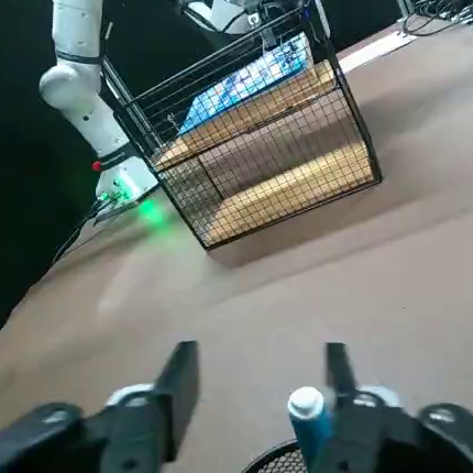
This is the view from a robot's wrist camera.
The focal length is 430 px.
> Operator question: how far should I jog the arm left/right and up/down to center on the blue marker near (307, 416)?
right: 1.7 cm / down: 2.6 cm
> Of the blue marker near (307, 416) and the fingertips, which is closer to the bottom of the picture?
the blue marker near (307, 416)
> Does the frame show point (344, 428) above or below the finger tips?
below
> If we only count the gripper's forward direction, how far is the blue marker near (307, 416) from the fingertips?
around 0.6 cm
